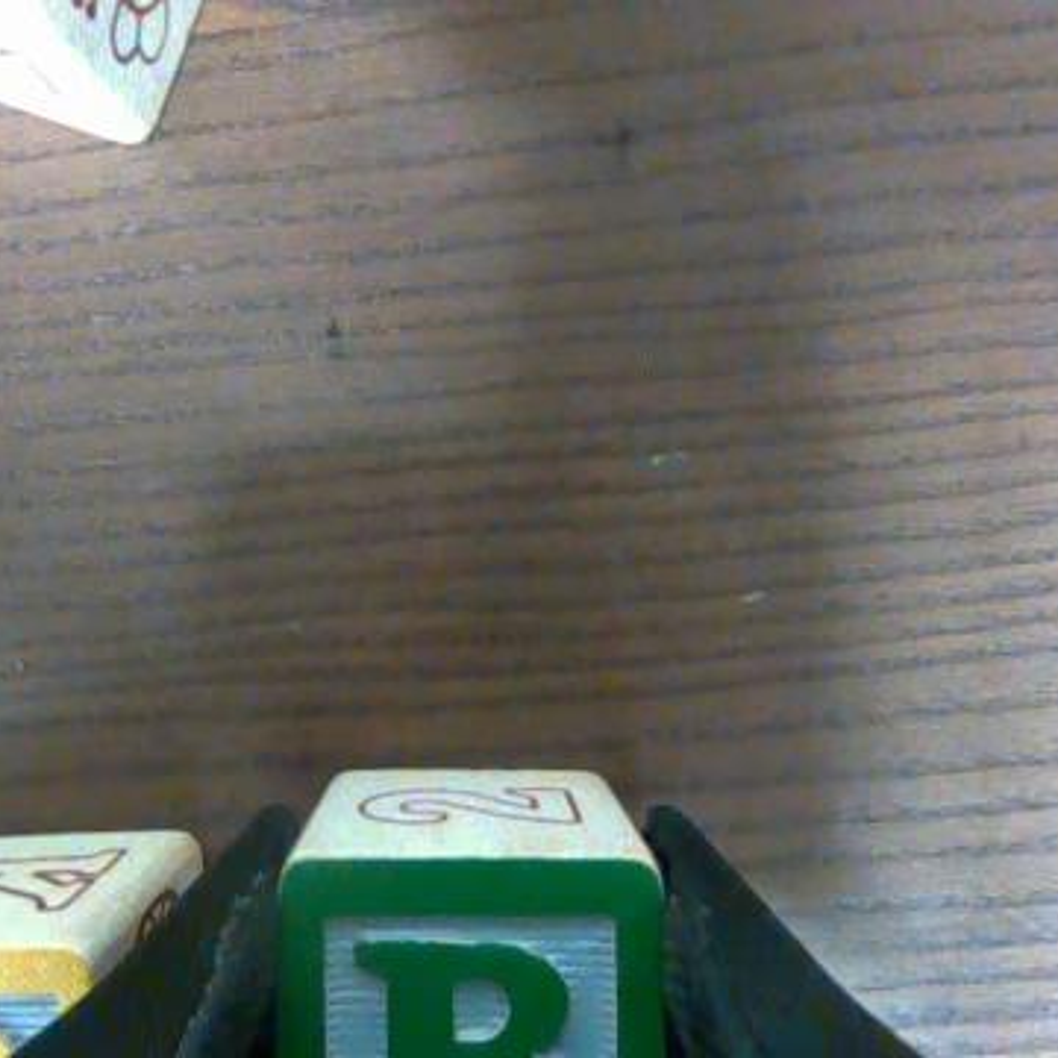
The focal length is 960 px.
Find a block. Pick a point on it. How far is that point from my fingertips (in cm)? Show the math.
Where the fingertips would meet: pixel (444, 868), depth ≈ 9.5 cm
Block: pixel (468, 891), depth ≈ 7.1 cm
Forward = object depth - fingertip depth = 7.1 - 9.5 = -2.4 cm
Right of the fingertips ≈ 0.2 cm
Down from the fingertips ≈ -0.7 cm
Straight-line distance = √(forward² + right² + down²) = √((-2.4)² + 0.2² + (-0.7)²) = 2.5 cm
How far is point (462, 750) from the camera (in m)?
0.104
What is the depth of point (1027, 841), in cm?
10.2
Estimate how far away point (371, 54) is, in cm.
10.4
